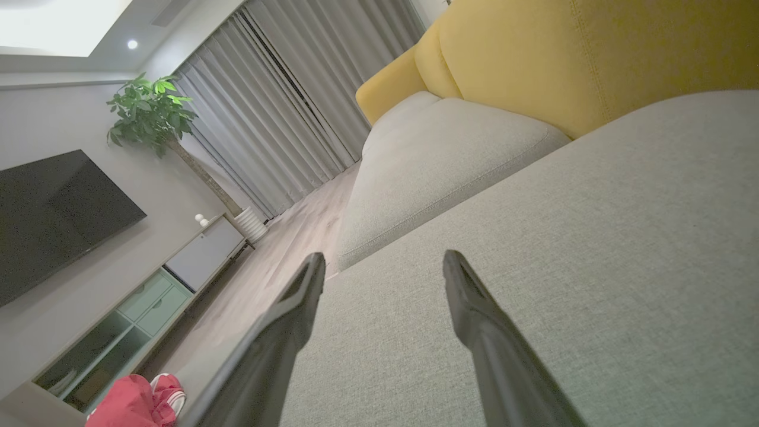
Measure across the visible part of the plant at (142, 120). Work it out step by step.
Physical span ≈ 76.9 cm
Endpoints: (115, 144), (176, 92)
Span in the image = √((176 - 115)² + (144 - 92)²) = 80 px
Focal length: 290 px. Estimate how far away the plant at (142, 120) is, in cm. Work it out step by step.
Distance from the camera = focal length × physical span / span in the image = 290 × 76.9 / 80 = 278.8 cm
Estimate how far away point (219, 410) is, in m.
0.060
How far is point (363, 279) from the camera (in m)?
0.409
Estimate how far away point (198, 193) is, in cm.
327.9
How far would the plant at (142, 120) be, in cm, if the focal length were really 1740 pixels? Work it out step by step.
Distance from the camera = focal length × physical span / span in the image = 1740 × 76.9 / 80 = 1672.6 cm
